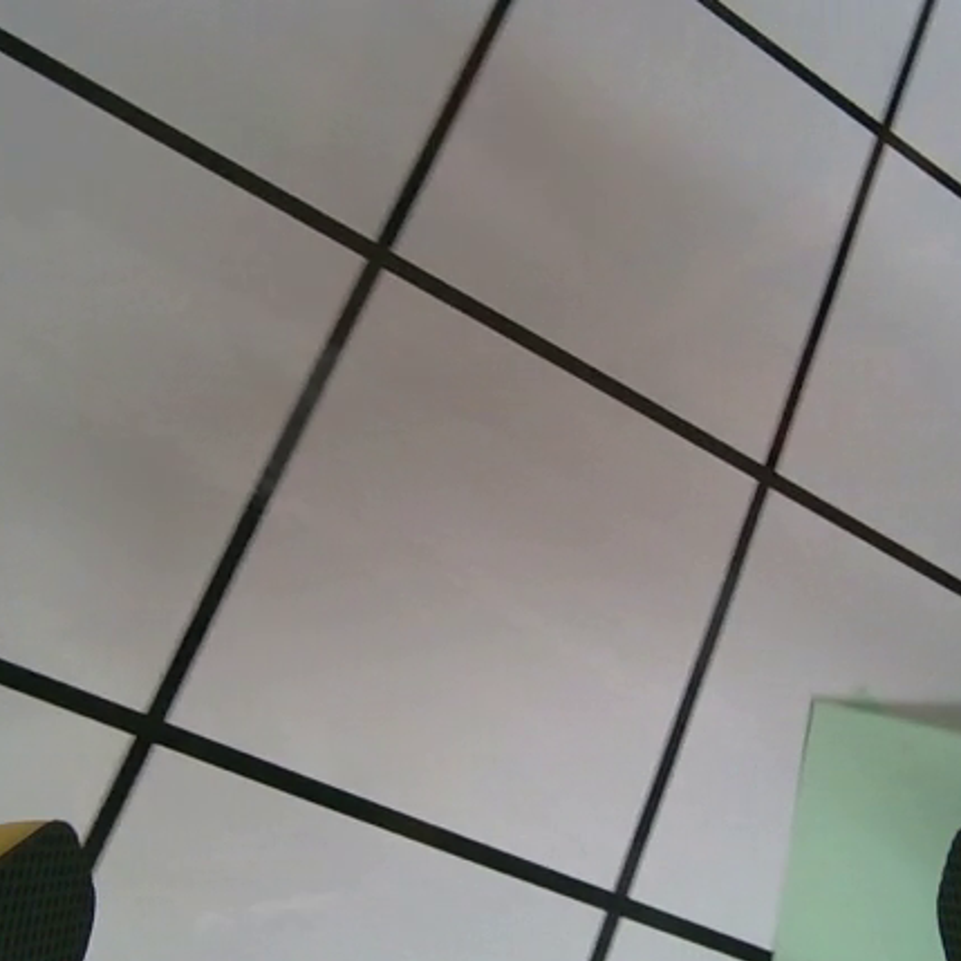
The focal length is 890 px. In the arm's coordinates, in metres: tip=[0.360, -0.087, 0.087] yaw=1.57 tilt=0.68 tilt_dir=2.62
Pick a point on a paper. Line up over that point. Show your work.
Paper: at (910, 885)
Spot straight below the gripper: (353, 768)
Error right in the picture ≈ 0.133 m
Error up in the picture ≈ -0.034 m
Picture right, in the arm's axes = (cos(yaw), sin(yaw)) = (cos(1.57), sin(1.57)) = (0.001, 1.000)
Picture up, in the arm's axes = (-sin(yaw), cos(yaw)) = (-1.000, 0.001)
Move = error right · picture right + error up · picture up = 0.133 · (0.001, 1.000) + (-0.034) · (-1.000, 0.001) = (0.034, 0.133) m
Target = tip + move = (0.360, -0.087) + (0.034, 0.133) = (0.394, 0.046) m
Length of the move = √(0.034² + 0.133²) = 0.137 m
Lined up already (within 0.02 m)? 0.137 ≥ 0.02, so no
